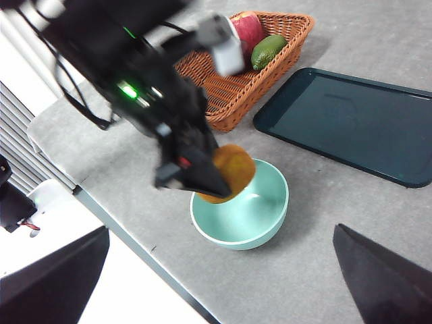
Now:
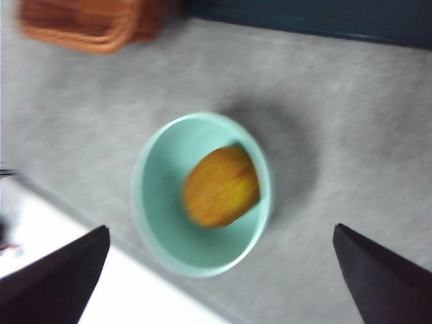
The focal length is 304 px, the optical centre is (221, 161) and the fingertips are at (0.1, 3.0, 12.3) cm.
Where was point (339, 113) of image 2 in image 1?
[331, 196]
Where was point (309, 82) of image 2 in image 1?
[316, 177]
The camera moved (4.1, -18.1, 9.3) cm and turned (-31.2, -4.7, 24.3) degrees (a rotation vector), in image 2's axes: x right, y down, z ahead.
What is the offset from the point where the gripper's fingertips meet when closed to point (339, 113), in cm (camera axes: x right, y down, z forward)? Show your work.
In image 1: (331, 196)
Lens distortion: small
With the camera's turn undone = (331, 196) rotated by (31.2, 4.7, -24.3) degrees = (344, -42)
Shift in y = -42 - 113 = -155 px
Pixels from centre = -42 - 161 = -203 px
Depth = (focal length · move down - pixels from centre · move ahead) / shift = (304 · (-18.1) - (-203) · 9.3) / (-155) = (-5502.4 - (-1887.9)) / (-155) = -3614.5 / (-155) = 23.3 cm
Right of the camera = (x - centre x) · depth / focal length = (339 - 221) · 23.3 / 304 = 9.0 cm
Down from the camera = (y - centre y) · depth / focal length = (113 - 161) · 23.3 / 304 = -3.7 cm
From the fingertips = (right, down, depth) - fingertips = (9.0, -3.7, 23.3) - (0.1, 3.0, 12.3) = (8.9, -6.7, 11.0) cm
Between the fingers? no
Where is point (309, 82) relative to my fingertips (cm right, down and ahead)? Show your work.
In image 1: (316, 177)
Lens distortion: small
With the camera's turn undone = (316, 177) rotated by (31.2, 4.7, -24.3) degrees = (321, -59)
Shift in y = -59 - 82 = -141 px
Pixels from centre = -59 - 161 = -220 px
Depth = (focal length · move down - pixels from centre · move ahead) / shift = (304 · (-18.1) - (-220) · 9.3) / (-141) = (-5502.4 - (-2046)) / (-141) = -3456.4 / (-141) = 24.5 cm
Right of the camera = (x - centre x) · depth / focal length = (309 - 221) · 24.5 / 304 = 7.1 cm
Down from the camera = (y - centre y) · depth / focal length = (82 - 161) · 24.5 / 304 = -6.4 cm
From the fingertips = (right, down, depth) - fingertips = (7.1, -6.4, 24.5) - (0.1, 3.0, 12.3) = (7.0, -9.4, 12.2) cm
Between the fingers? no
